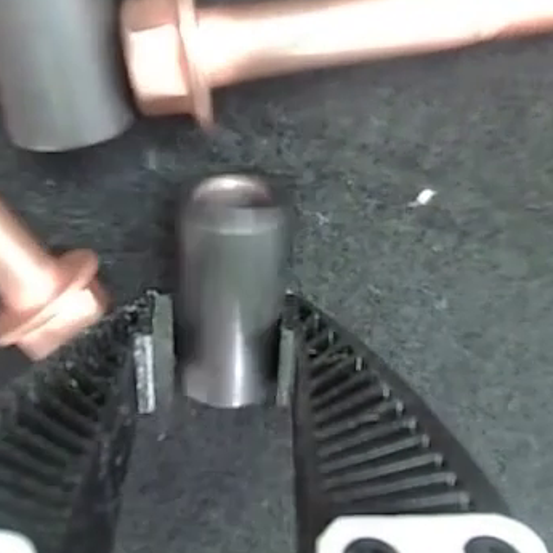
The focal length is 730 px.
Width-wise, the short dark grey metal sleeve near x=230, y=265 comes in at 1.8 cm.
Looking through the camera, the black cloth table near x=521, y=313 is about 13.4 cm away.
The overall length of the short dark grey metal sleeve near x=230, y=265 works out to 4.0 cm.
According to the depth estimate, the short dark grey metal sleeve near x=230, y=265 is 11.3 cm from the camera.
